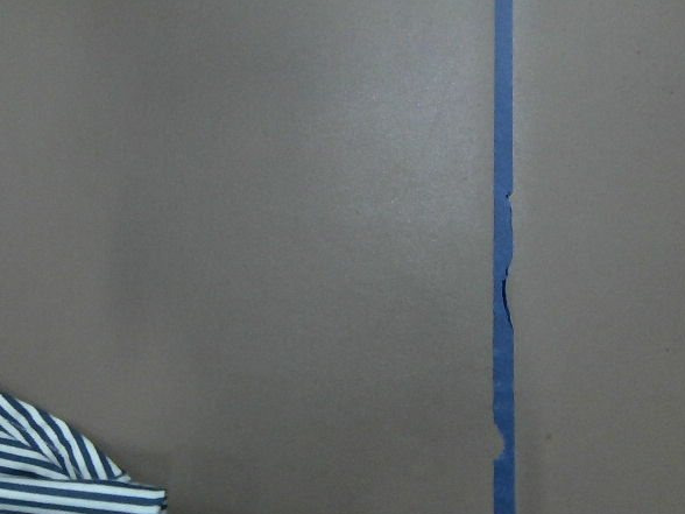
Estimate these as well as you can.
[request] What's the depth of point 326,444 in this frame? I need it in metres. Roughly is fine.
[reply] 0.25 metres
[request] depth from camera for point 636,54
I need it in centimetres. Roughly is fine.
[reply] 30 centimetres
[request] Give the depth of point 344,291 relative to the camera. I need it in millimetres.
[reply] 271 millimetres
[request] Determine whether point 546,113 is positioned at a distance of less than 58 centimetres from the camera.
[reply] yes
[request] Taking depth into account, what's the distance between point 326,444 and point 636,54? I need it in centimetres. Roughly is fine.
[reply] 27 centimetres
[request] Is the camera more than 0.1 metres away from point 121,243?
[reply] yes
